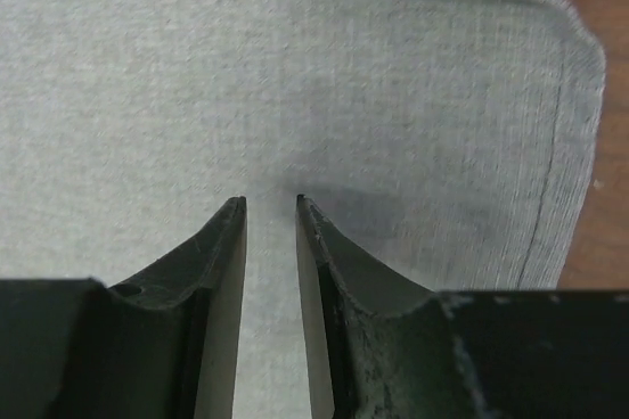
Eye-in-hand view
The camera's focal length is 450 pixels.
With 0.03 metres more along my pointing direction, would I still be short of the cloth at (136,49)? yes
how far left-right is the cloth at (136,49) relative to the hand
Reply in plain English. Looks like 0.052 metres to the left.
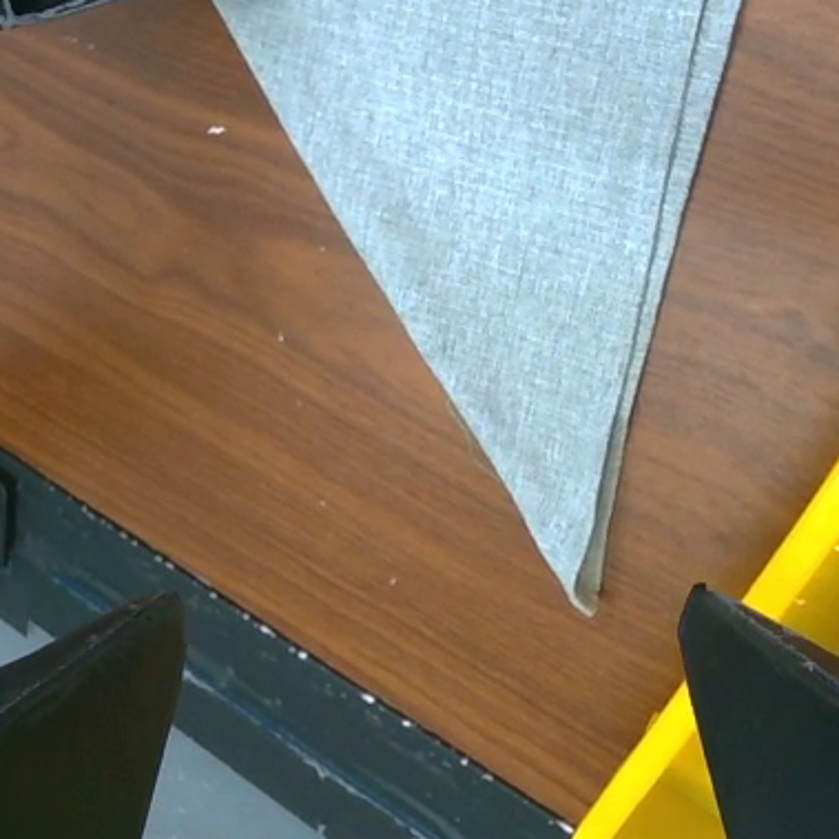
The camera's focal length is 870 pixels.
With 0.3 metres more along my pointing direction, would I still be short of the cloth at (496,114)? no
how far left-right is the cloth at (496,114) relative to the hand
Reply in plain English. Looks like 0.021 metres to the right.
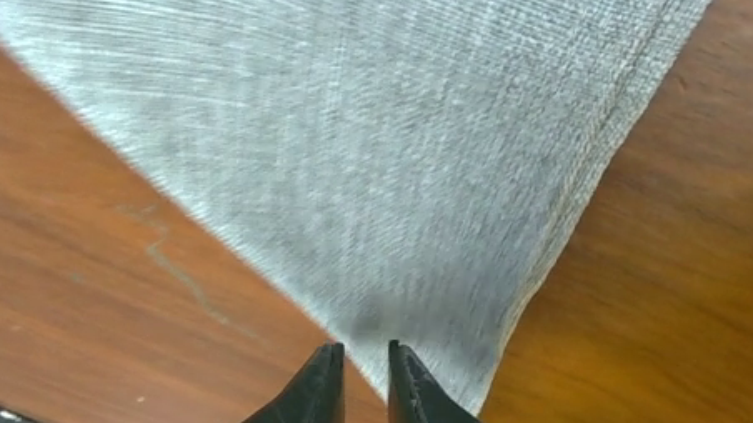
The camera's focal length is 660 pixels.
With 0.03 metres more along my pointing direction, would I still be short of the cloth at (383,75)? no
how far left-right is the cloth at (383,75) relative to the hand
Reply in plain English. Looks like 0.004 metres to the right.
